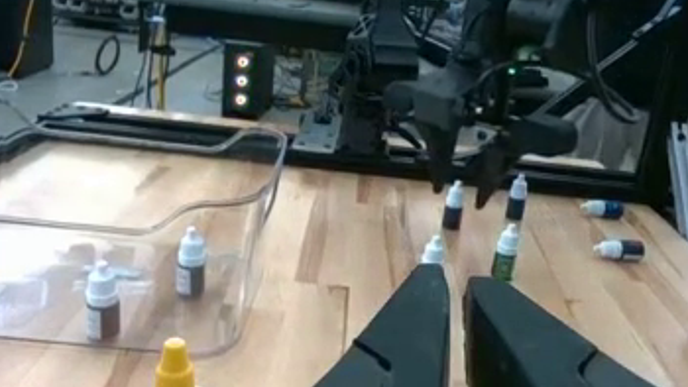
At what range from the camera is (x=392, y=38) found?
24.67 inches

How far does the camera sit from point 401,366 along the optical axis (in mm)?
69

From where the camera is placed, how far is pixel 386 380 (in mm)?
66

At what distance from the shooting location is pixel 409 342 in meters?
0.075

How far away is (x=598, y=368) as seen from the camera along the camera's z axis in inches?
2.63
